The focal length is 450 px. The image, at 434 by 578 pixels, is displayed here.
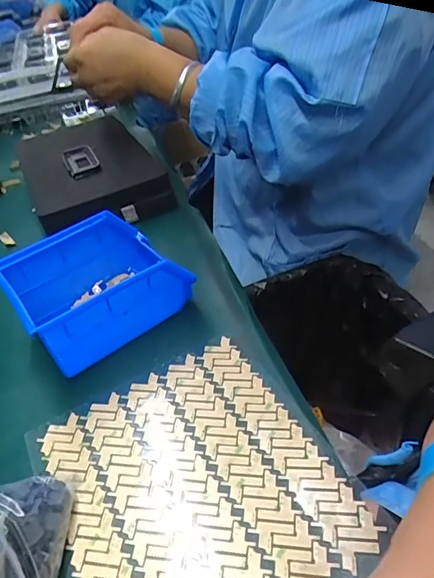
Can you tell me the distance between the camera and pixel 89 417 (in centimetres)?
34.2

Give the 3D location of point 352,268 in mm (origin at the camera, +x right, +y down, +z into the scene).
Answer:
(192, -30, 636)

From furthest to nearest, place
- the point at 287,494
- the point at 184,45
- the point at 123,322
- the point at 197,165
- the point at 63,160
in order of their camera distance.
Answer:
the point at 197,165 → the point at 184,45 → the point at 63,160 → the point at 123,322 → the point at 287,494

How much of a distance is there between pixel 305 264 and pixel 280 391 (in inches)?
13.91

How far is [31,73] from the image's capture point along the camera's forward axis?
2.562ft

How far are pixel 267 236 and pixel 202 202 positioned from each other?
262mm

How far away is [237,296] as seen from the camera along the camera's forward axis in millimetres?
416

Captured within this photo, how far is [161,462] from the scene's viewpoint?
0.31 meters

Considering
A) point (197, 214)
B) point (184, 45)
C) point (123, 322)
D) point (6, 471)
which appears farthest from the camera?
point (184, 45)

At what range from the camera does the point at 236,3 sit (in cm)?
62.0

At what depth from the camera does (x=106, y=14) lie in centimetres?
56.6

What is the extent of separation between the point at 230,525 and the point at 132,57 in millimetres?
510

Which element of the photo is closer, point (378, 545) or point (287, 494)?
point (378, 545)

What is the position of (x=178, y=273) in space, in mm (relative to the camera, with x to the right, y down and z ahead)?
(-32, -13, 373)

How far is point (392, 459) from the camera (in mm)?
407

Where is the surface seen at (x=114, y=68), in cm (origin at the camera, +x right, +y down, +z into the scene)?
(-12.8, -27.5, 55.4)

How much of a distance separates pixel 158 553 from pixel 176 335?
17.4 cm

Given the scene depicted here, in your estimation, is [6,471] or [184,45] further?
[184,45]

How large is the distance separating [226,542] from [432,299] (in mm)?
1334

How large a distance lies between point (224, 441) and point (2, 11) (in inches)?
74.46

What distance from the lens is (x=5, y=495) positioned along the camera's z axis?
265mm

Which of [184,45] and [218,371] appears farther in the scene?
[184,45]

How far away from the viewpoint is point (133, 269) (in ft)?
1.49
